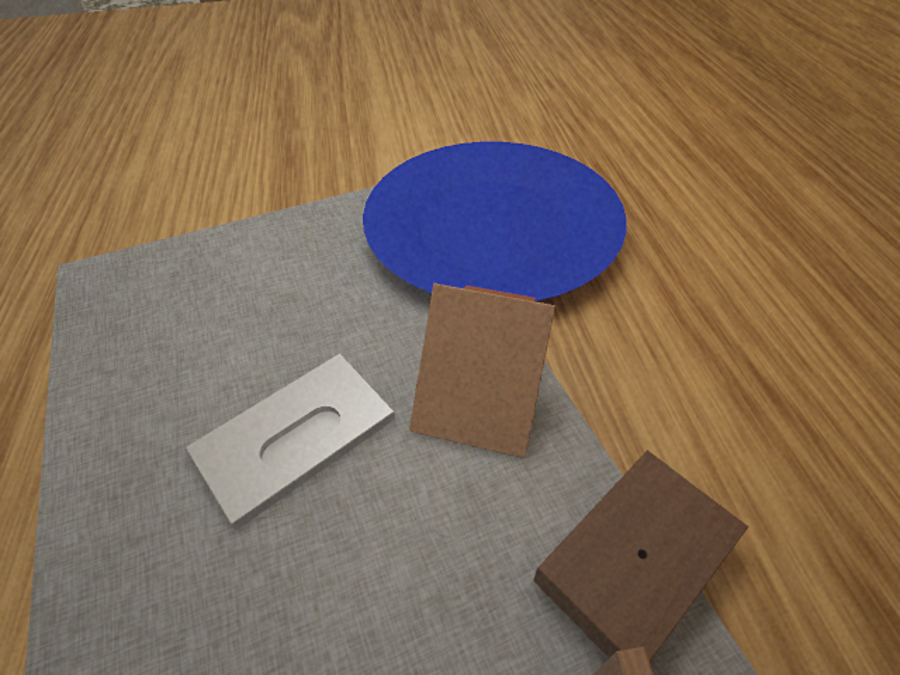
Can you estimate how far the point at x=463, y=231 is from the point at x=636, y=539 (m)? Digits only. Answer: 0.27
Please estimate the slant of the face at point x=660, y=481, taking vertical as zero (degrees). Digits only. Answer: 90
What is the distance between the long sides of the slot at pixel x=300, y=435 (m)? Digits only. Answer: 0.02
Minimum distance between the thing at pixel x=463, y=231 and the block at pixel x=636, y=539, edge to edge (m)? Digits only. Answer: 0.13
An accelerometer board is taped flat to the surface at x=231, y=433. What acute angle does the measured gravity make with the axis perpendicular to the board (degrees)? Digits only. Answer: 0
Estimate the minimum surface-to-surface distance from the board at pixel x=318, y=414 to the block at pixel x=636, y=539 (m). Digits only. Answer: 0.12
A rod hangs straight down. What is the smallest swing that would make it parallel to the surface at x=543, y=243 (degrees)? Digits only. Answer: 90
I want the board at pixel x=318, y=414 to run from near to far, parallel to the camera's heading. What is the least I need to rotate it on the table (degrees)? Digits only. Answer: 51
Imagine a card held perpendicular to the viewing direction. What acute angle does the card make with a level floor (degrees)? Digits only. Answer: 40
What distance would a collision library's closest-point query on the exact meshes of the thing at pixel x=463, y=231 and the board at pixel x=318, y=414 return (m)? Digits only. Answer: 0.07
